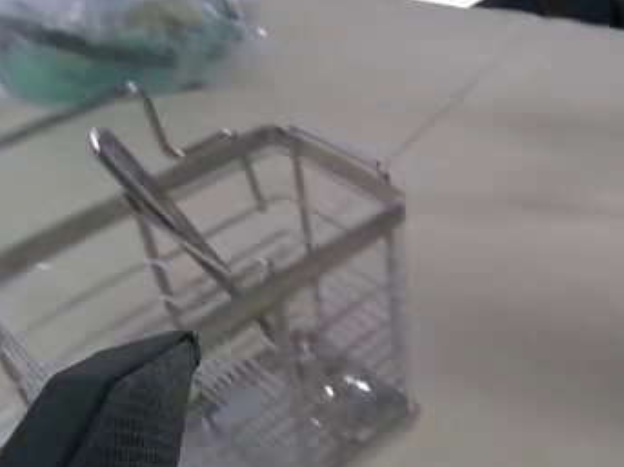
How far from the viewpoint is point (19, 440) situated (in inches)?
2.67

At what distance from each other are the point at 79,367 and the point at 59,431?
0.046 ft

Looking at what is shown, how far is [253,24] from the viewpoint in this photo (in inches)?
27.21

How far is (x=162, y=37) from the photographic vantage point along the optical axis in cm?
63.1

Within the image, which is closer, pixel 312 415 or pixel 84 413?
pixel 84 413

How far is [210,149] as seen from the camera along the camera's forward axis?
0.945ft

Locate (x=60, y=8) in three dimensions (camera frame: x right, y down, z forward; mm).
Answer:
(-208, -186, 642)

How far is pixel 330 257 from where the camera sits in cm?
23.9

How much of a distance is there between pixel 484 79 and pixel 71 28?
1.128 feet

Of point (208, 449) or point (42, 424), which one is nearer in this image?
point (42, 424)

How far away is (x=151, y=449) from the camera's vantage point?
3.28 inches

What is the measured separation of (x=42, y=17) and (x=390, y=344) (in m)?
0.47

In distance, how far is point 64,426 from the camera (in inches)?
2.71

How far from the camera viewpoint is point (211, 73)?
662 mm

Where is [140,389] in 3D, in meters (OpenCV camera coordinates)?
(-0.019, 0.018, 0.082)

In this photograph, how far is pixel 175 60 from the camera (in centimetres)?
64.4

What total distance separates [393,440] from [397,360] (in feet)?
0.17

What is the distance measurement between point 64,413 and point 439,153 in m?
0.48

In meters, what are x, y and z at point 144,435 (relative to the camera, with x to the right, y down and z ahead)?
(-0.019, 0.023, 0.081)

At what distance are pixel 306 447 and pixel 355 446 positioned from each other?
0.97 inches
